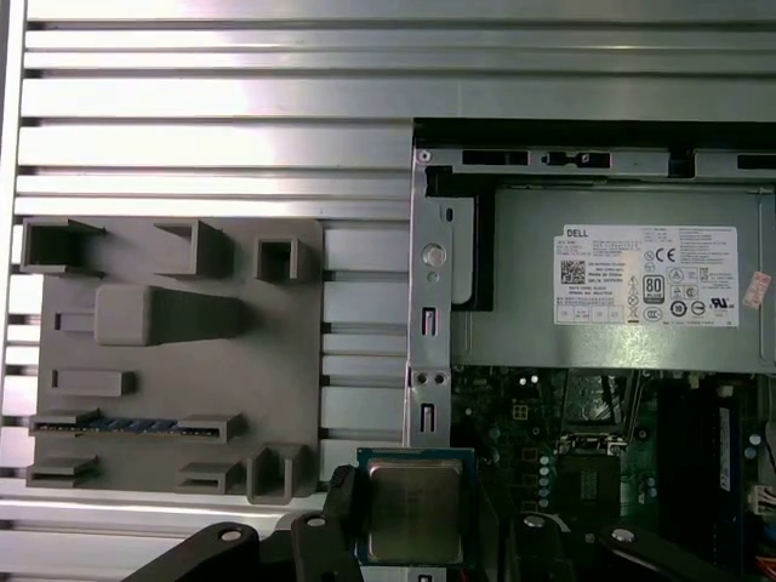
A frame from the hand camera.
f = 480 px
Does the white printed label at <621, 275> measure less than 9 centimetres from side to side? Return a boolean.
True
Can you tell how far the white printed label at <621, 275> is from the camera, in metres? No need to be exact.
0.20
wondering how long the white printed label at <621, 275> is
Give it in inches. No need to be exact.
3
